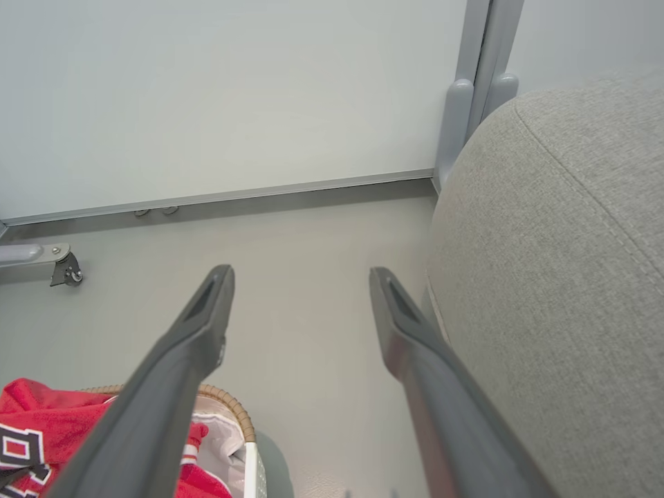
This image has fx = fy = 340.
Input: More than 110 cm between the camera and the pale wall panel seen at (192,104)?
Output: no
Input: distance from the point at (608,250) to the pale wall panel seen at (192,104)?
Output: 54.9 cm
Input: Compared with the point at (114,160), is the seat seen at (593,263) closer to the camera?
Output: yes
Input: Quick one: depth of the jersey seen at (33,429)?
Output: 20.0 cm
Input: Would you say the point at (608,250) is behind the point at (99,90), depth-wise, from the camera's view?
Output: no
